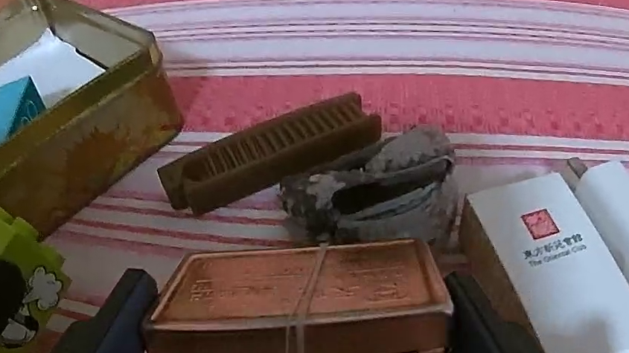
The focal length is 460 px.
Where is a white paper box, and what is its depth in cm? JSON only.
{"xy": [559, 275], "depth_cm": 11.9}
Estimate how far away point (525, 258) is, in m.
0.125
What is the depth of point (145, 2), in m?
0.383
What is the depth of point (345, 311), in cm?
9.4
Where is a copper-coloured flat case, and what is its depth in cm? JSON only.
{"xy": [302, 305], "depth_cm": 9.8}
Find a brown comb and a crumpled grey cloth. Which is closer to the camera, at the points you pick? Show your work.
Brown comb: pixel (269, 156), depth ≈ 18.9 cm
Crumpled grey cloth: pixel (373, 193), depth ≈ 14.4 cm
Compare the depths: 14.4 < 18.9
Answer: crumpled grey cloth
